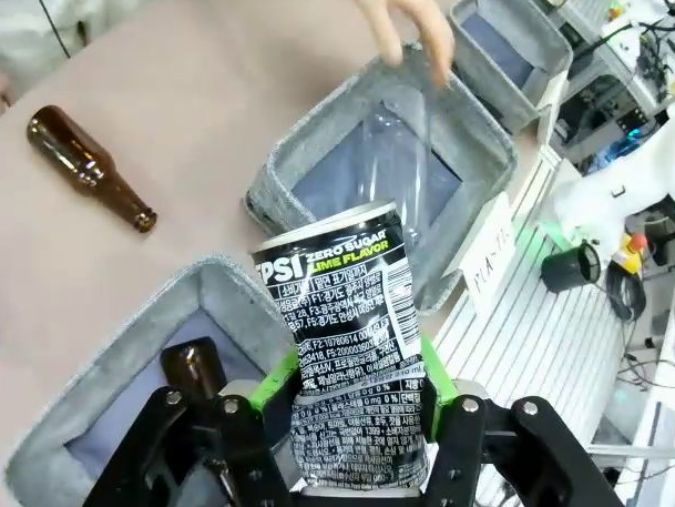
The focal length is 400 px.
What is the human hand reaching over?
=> A grey fabric basket
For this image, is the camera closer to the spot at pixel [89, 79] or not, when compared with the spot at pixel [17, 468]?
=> No
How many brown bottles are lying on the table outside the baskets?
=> One
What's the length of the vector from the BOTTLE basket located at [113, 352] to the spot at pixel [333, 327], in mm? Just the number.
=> 241
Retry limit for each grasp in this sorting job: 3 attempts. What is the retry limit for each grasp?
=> 3 attempts
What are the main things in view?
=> Crushed Pepsi can, brown glass bottles, clear plastic bottle, grey baskets, a hand, gripper, white robot arm
